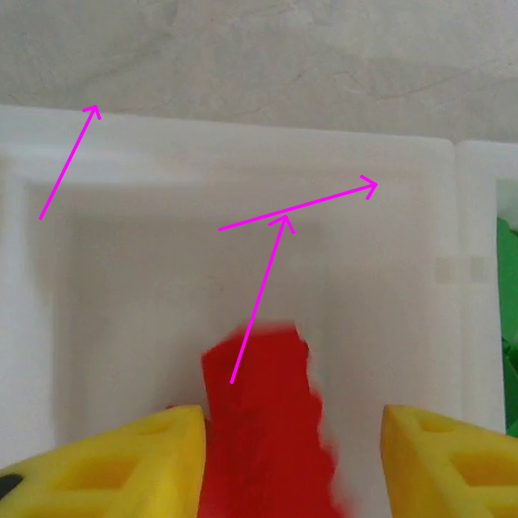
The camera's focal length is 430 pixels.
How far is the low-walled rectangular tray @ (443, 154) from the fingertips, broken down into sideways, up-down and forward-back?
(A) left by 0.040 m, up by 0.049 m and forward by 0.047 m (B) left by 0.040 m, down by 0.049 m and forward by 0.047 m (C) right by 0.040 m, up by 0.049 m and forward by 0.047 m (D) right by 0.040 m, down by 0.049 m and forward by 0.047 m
(C) right by 0.040 m, up by 0.049 m and forward by 0.047 m
